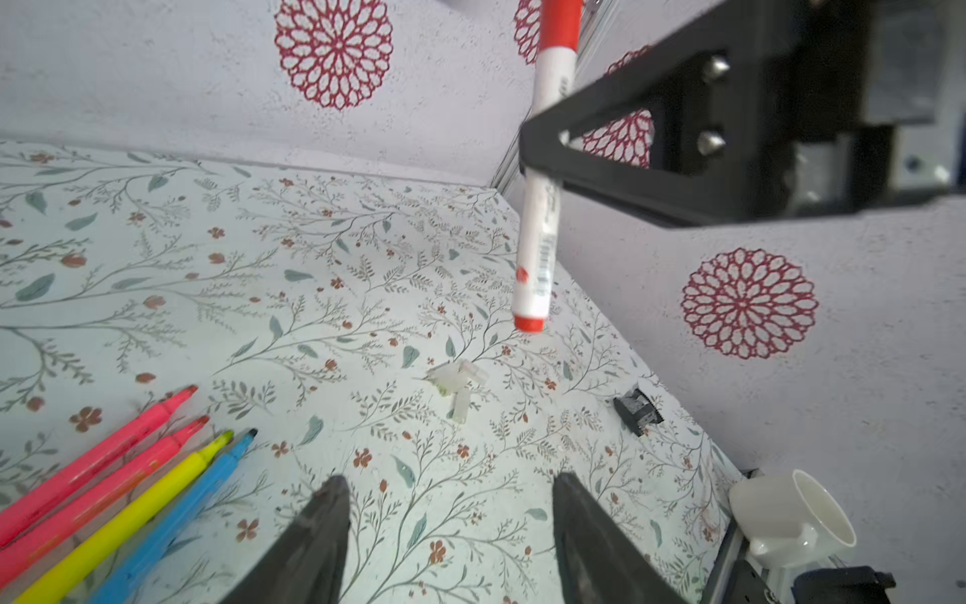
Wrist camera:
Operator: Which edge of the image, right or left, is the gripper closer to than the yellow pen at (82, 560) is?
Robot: Right
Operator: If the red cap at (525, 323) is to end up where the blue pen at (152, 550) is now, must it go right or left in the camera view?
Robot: Left
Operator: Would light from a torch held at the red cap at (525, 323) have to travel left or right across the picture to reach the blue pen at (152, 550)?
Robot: Left
